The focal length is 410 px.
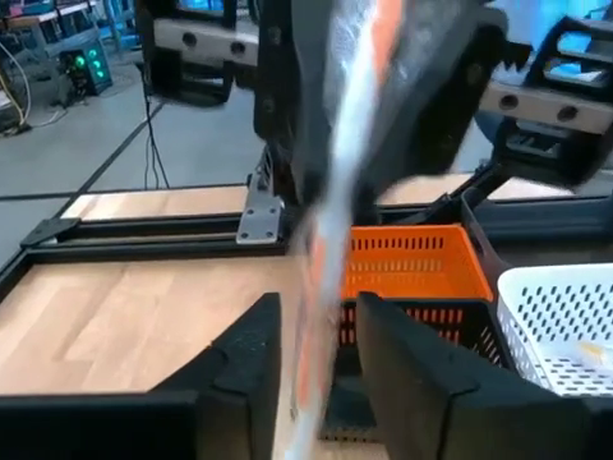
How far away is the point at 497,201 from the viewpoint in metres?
0.514

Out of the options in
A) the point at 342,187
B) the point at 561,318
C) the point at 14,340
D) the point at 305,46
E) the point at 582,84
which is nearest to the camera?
the point at 342,187

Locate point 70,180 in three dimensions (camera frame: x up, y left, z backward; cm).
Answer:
(32.9, 158.2, -265.7)

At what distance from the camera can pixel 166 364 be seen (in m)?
0.376

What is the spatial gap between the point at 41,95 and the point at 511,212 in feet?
15.201

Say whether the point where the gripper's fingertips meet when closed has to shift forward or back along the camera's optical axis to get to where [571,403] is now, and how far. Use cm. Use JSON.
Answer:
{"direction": "back", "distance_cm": 7.1}

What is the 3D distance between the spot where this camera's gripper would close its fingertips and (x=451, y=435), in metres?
0.054

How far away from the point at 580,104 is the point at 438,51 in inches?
2.64

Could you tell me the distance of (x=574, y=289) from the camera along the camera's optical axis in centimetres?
33.7

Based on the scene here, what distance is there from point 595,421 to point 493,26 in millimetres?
124

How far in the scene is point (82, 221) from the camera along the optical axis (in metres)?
0.560

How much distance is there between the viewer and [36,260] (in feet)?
1.667

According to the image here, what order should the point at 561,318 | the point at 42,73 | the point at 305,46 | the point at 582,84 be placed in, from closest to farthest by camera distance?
the point at 305,46
the point at 582,84
the point at 561,318
the point at 42,73

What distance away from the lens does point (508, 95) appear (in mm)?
152

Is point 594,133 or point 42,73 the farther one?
point 42,73

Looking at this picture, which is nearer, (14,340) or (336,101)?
(336,101)

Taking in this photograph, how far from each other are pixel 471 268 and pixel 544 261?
0.424 feet

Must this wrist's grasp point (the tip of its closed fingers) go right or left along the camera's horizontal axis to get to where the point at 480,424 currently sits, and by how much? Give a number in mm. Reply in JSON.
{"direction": "right", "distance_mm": 20}

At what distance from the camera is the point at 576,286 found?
13.25 inches

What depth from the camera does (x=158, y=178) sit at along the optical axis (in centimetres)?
255.5

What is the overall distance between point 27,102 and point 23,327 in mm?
4255

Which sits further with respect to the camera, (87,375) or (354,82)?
(87,375)

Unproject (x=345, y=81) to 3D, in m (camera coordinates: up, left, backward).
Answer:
(0.038, -0.010, -0.106)

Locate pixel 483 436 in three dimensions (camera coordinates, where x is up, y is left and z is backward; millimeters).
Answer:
(-26, -22, -52)

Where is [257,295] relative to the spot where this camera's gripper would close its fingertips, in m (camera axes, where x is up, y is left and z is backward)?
(-0.051, 0.057, -0.336)

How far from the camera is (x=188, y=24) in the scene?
0.509 ft

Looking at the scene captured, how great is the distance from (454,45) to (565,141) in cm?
7.7
